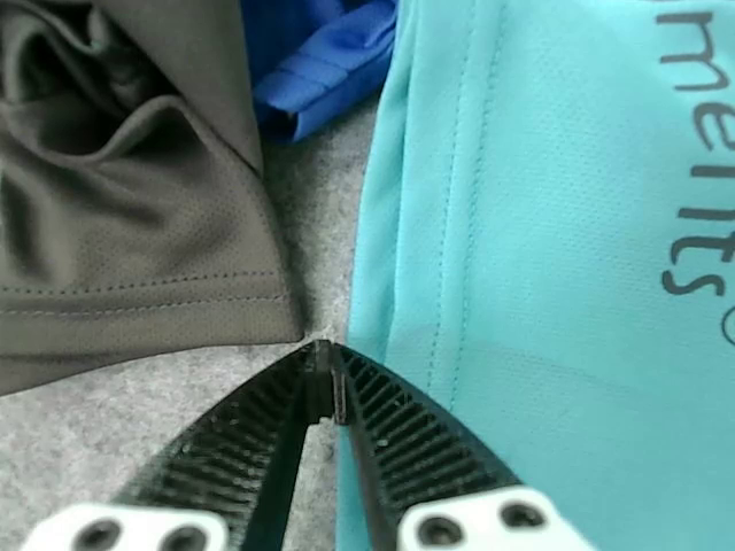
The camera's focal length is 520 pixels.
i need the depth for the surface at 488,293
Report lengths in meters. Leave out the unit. 0.119
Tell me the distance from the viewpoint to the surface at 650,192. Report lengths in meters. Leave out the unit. 0.111
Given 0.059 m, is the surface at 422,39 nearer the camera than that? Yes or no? no
